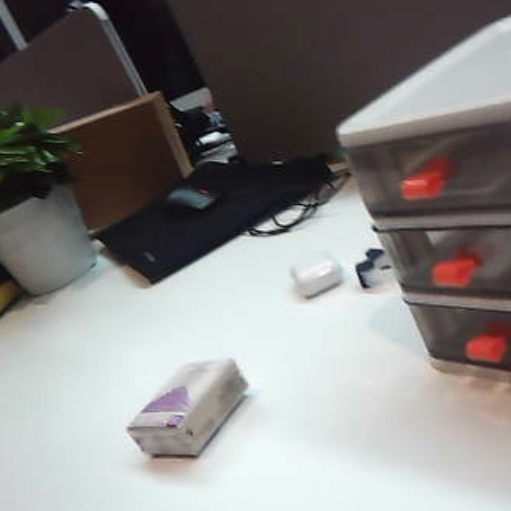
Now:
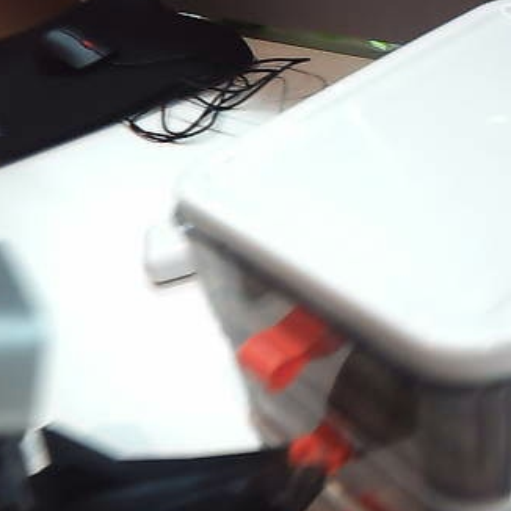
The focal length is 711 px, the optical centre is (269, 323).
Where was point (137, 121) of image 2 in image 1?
[255, 228]
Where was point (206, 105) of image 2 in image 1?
[304, 206]
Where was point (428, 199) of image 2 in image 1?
[492, 80]
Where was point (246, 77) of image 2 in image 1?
[331, 183]
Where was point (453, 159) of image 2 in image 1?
[500, 67]
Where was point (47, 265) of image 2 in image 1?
[218, 316]
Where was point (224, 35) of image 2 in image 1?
[306, 163]
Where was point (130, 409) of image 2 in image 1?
[313, 360]
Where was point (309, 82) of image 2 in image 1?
hidden
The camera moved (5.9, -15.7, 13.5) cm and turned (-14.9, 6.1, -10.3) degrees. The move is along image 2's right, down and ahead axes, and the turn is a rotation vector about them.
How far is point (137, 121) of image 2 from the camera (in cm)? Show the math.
Same point in image 1: (255, 228)
Lens distortion: small
Corrected for the turn = (255, 228) rotated by (14.9, -6.1, 10.3) degrees = (211, 20)
Shift in y = 20 - 121 = -101 px
Pixels from centre = 20 - 323 = -303 px
Depth = (focal length × move down - pixels from centre × move ahead) / shift = (711 × (-15.7) - (-303) × 13.5) / (-101) = (-11162.7 - (-4090.5)) / (-101) = -7072.2 / (-101) = 70.0 cm
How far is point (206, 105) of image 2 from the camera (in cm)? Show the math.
Same point in image 1: (304, 206)
Lens distortion: small
Corrected for the turn = (304, 206) rotated by (14.9, -6.1, 10.3) degrees = (268, 6)
Shift in y = 6 - 105 = -99 px
Pixels from centre = 6 - 323 = -317 px
Depth = (focal length × move down - pixels from centre × move ahead) / shift = (711 × (-15.7) - (-317) × 13.5) / (-99) = (-11162.7 - (-4279.5)) / (-99) = -6883.2 / (-99) = 69.5 cm
